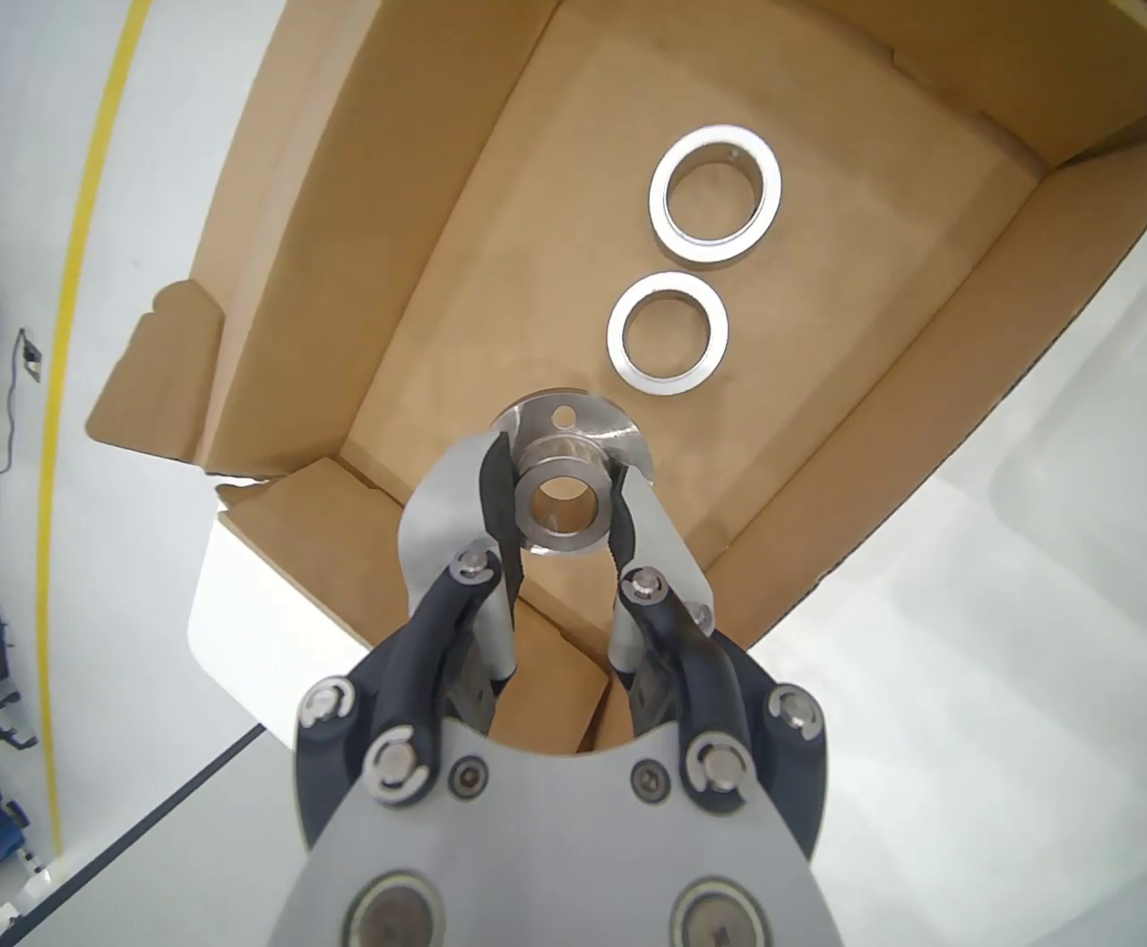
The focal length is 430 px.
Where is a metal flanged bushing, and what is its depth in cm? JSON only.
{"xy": [735, 146], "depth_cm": 15.6}
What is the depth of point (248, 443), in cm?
21.2
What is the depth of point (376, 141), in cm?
16.3
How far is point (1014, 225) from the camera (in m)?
0.141
